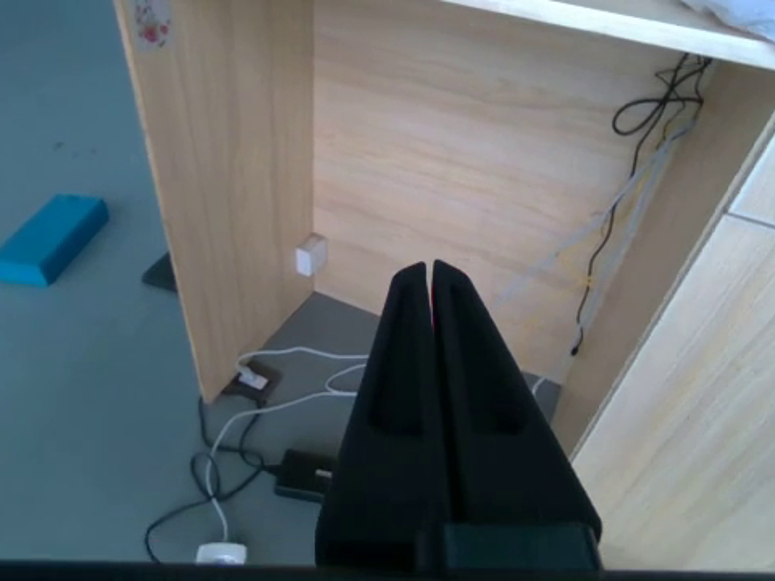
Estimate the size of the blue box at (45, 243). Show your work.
Real size ≈ 32.7 cm
Opposite edges: (8, 282), (92, 197)
Apparent size = √((92 - 8)² + (282 - 197)²) = 120 px
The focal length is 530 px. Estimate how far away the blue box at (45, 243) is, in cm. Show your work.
Depth = focal length · real size / apparent size = 530 · 32.7 / 120 = 144.4 cm
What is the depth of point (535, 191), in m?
1.098
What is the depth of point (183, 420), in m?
1.201
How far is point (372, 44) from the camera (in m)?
1.042
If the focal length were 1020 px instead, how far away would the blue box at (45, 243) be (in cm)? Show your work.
Depth = focal length · real size / apparent size = 1020 · 32.7 / 120 = 277.9 cm
